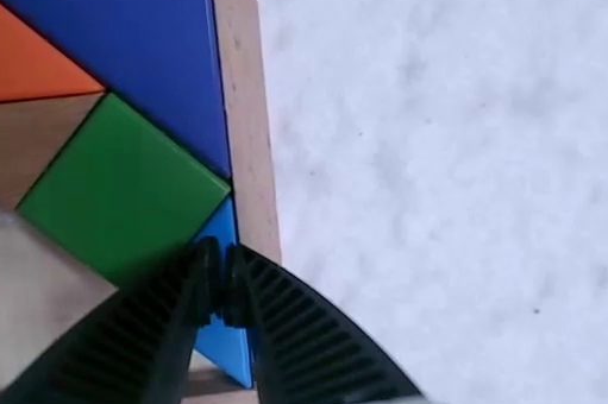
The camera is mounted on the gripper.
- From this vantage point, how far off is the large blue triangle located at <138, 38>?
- 125 mm
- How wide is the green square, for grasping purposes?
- 35 mm
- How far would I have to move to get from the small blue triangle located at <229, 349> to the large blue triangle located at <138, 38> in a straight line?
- 80 mm
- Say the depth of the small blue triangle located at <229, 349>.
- 137 mm
